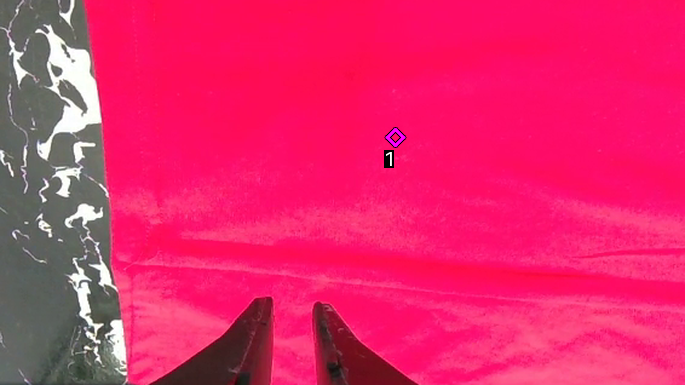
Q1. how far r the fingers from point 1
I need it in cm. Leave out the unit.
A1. 8.4

